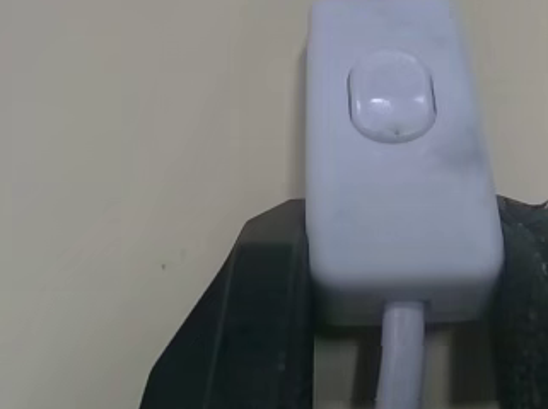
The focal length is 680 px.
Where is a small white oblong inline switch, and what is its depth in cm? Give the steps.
Location: (391, 87)
Endpoints: (349, 96), (432, 96)
Size in the image = 432 - 349 = 83 px
Actual size ≈ 1.1 cm
Distance from the camera = focal length · actual size / size in the image = 680 · 1.1 / 83 = 9.0 cm
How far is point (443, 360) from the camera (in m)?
0.091
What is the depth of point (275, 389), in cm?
6.1
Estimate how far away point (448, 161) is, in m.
0.083
